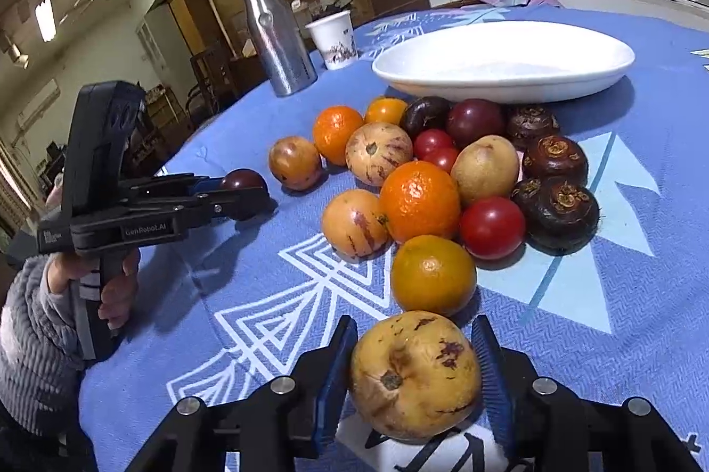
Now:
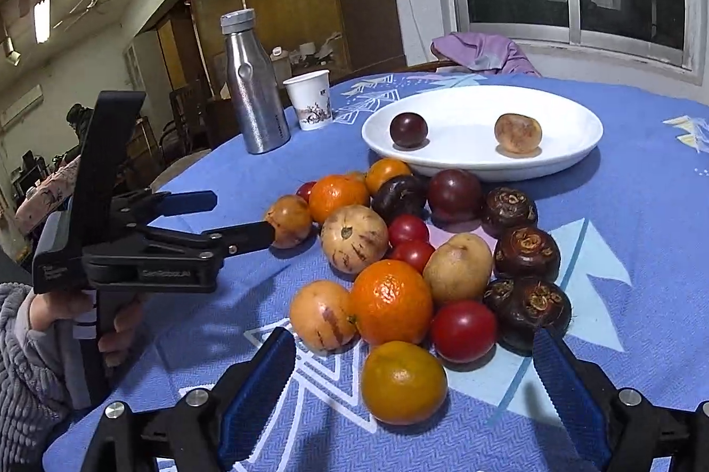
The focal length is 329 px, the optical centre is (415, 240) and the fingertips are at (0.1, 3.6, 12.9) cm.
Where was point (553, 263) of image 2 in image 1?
[580, 167]
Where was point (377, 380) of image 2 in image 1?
[406, 272]
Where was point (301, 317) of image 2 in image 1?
[332, 224]
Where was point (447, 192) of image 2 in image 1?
[472, 120]
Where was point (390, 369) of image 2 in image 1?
[419, 259]
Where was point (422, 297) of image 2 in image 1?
[449, 193]
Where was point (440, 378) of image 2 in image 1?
[469, 269]
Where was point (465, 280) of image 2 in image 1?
[491, 177]
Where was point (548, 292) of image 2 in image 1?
[575, 191]
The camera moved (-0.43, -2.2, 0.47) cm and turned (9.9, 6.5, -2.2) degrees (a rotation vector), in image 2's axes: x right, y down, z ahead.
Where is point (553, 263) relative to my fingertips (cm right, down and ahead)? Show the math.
In image 1: (580, 167)
Lens distortion: too large to triangulate
Depth by eye ≈ 18.3 cm
Right of the camera ≈ 8.2 cm
Down from the camera ≈ 1.3 cm
Offset = (right, down, depth) − fingertips = (8.2, 1.3, 18.3) − (0.1, 3.6, 12.9) = (8.1, -2.3, 5.4) cm
Between the fingers? no
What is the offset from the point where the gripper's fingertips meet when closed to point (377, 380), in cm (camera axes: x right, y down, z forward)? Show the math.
In image 1: (406, 272)
Lens distortion: too large to triangulate
Depth by eye ≈ 12.5 cm
Right of the camera ≈ -1.6 cm
Down from the camera ≈ 5.7 cm
Offset = (right, down, depth) − fingertips = (-1.6, 5.7, 12.5) − (0.1, 3.6, 12.9) = (-1.7, 2.1, -0.4) cm
Between the fingers? no
